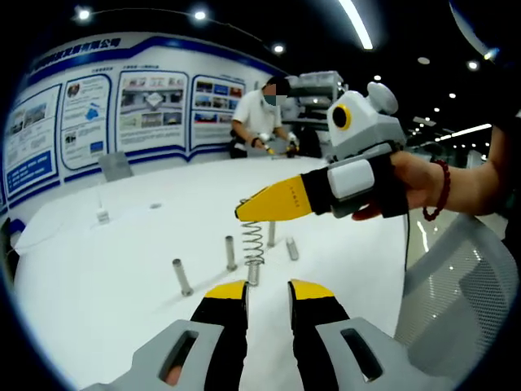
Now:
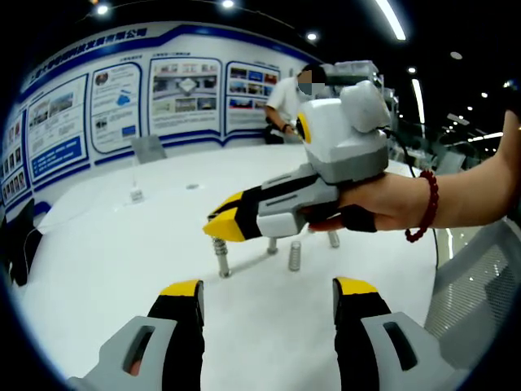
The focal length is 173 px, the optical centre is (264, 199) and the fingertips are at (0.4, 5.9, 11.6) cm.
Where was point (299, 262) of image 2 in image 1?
[258, 277]
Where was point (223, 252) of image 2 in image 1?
[182, 272]
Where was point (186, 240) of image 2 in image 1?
[152, 262]
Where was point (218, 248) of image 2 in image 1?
[177, 268]
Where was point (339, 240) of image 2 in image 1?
[298, 253]
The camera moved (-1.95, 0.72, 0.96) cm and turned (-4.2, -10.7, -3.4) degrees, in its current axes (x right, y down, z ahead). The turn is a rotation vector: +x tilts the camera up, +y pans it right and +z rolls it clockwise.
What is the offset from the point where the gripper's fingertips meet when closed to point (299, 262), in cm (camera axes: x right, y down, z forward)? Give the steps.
Match in image 1: (258, 277)
Lens distortion: too large to triangulate
Depth by eye ~ 23.0 cm
Right of the camera ~ 5.0 cm
Down from the camera ~ 8.9 cm
Offset = (right, down, depth) - fingertips = (5.0, 8.9, 23.0) - (0.4, 5.9, 11.6) = (4.6, 3.0, 11.4) cm
If I closed now, would that point be between the fingertips? no
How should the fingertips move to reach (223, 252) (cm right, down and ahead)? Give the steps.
Match in image 1: (182, 272)
Lens distortion: too large to triangulate
Depth by eye ~ 18.9 cm
Right of the camera ~ -4.8 cm
Down from the camera ~ 6.2 cm
Offset = (right, down, depth) - fingertips = (-4.8, 6.2, 18.9) - (0.4, 5.9, 11.6) = (-5.2, 0.3, 7.3) cm
If I closed now, would that point be between the fingertips? no
